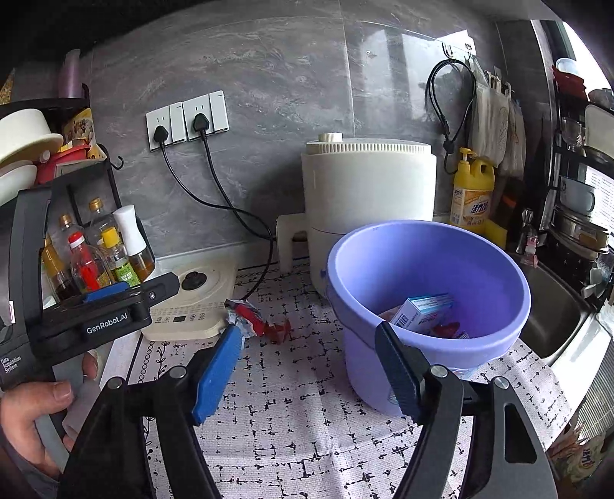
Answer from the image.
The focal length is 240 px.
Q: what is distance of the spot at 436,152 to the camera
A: The depth is 48.5 cm.
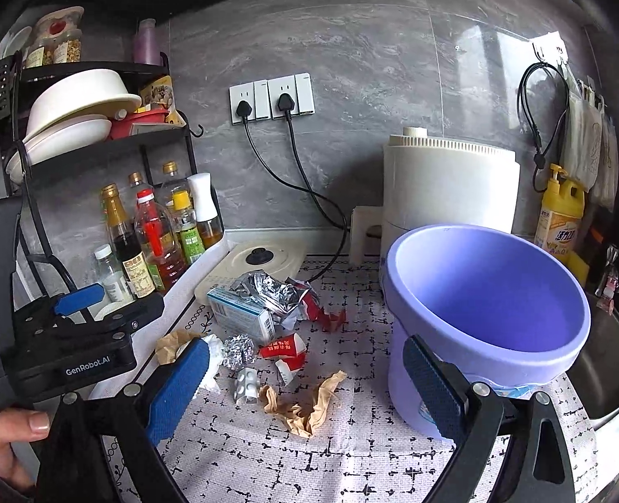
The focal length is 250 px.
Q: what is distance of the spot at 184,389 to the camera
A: The depth is 7.9 cm.
